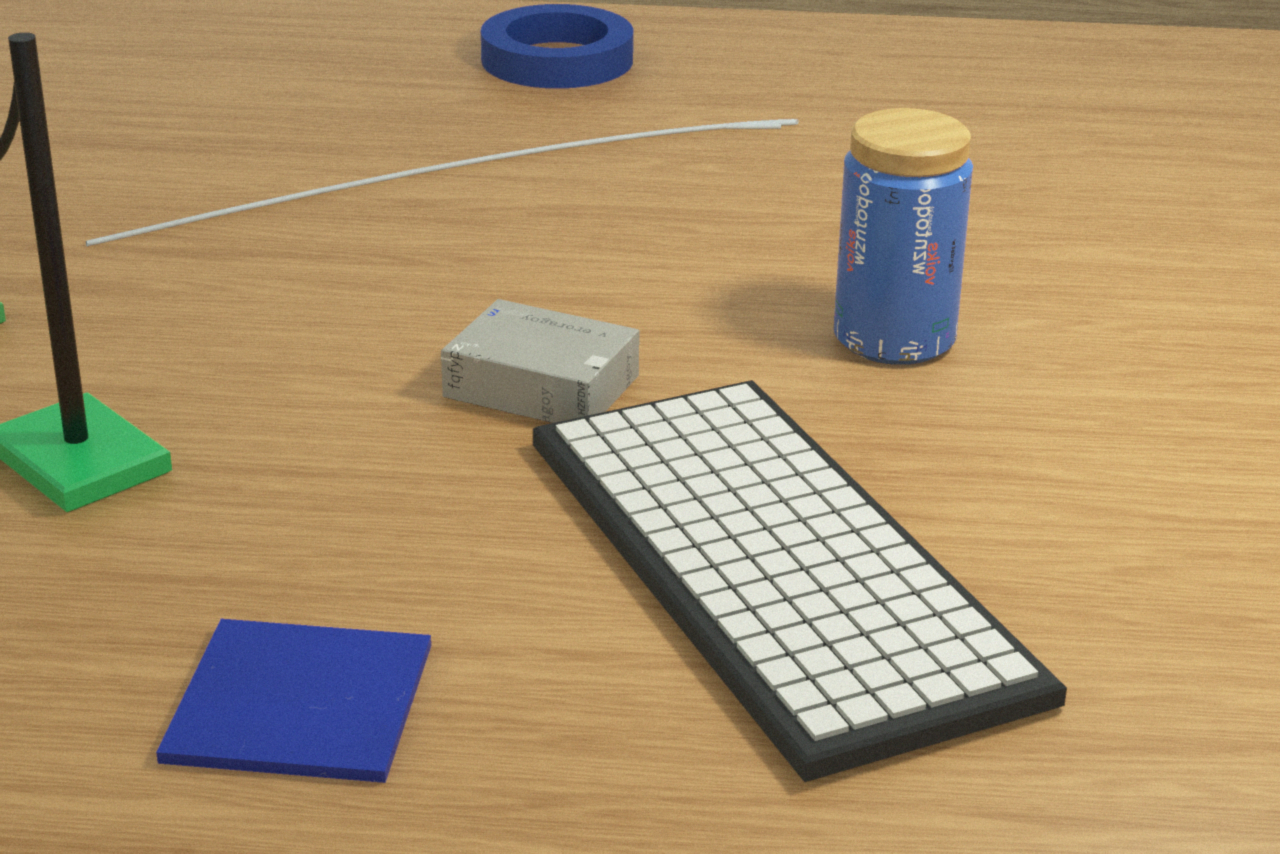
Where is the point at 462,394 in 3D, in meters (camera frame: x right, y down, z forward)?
(-0.096, -0.018, 1.198)

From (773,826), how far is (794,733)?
0.153 ft

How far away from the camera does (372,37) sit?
168.5 cm

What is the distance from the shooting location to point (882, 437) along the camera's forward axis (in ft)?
3.85

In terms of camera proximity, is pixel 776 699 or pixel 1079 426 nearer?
pixel 776 699

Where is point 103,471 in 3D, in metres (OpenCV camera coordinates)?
(-0.269, 0.022, 1.106)

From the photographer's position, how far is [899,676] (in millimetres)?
963

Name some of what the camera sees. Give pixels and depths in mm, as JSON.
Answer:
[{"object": "tile", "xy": [297, 701], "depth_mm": 960}]

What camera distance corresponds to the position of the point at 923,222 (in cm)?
119.4

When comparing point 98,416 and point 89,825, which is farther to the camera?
point 98,416

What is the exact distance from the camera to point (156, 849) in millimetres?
886

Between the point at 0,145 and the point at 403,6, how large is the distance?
70.8 centimetres

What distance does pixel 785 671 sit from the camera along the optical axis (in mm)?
965

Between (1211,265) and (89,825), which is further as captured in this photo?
(1211,265)

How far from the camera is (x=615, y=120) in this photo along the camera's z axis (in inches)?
60.97

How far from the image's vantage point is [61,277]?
1.08m

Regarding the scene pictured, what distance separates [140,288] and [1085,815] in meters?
0.67

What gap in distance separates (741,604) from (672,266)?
1.265 feet
